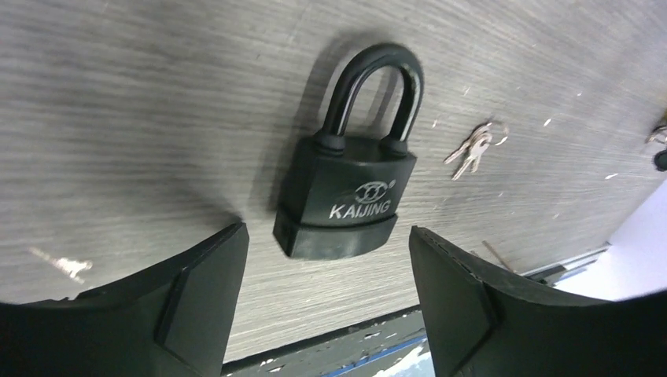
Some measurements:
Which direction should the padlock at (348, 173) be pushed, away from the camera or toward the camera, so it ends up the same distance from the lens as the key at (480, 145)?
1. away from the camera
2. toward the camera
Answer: 1
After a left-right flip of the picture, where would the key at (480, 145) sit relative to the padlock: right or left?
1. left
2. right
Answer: 1
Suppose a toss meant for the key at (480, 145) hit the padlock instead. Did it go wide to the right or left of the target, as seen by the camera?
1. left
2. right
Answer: 1
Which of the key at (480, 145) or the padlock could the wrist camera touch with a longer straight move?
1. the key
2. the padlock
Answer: 1
